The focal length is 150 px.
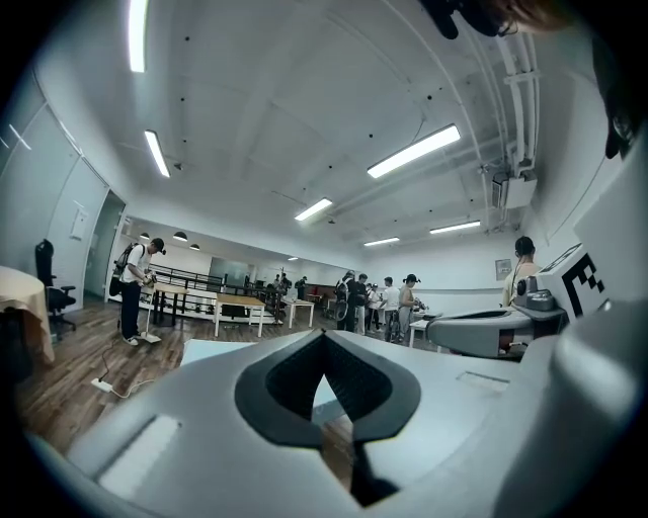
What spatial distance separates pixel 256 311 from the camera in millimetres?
4834

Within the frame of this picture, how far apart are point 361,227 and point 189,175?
5.43 meters

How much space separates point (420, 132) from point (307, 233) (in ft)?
13.97

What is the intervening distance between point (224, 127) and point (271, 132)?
0.93 m

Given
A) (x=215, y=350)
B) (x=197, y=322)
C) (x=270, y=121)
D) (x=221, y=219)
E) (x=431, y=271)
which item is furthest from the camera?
(x=431, y=271)

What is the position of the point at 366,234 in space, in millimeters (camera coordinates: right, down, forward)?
(1640, -831, 5605)

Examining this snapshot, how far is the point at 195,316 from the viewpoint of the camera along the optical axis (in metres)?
2.99

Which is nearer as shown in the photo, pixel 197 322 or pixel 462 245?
pixel 197 322

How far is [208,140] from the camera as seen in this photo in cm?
219.8

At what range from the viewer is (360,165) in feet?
9.04

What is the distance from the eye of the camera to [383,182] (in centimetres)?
300.0

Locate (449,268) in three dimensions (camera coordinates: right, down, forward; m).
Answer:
(4.043, 0.400, 4.061)

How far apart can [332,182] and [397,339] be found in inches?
143.26

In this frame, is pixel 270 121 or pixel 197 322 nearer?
pixel 270 121

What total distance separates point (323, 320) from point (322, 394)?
5.36 metres

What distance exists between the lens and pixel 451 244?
13.445ft

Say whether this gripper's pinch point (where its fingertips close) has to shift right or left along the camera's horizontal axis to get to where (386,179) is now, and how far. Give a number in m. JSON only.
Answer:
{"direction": "right", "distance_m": 1.341}

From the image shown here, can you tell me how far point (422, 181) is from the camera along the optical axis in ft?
8.76

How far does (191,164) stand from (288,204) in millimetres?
2894

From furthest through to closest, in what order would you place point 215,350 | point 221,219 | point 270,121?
point 221,219
point 270,121
point 215,350

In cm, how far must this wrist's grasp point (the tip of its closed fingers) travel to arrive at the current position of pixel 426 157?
328.2

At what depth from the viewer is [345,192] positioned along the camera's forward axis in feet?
11.92

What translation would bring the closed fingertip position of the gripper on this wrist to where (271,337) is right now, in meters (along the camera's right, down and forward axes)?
(-1.150, 1.786, 3.006)

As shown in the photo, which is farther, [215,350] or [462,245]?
[462,245]

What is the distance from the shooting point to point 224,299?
282.0cm

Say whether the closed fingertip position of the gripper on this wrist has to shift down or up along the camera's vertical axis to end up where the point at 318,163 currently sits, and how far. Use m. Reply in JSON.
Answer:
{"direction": "up", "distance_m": 1.969}

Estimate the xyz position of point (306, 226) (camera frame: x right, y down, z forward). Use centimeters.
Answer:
(-57.2, -106.0, 528.7)
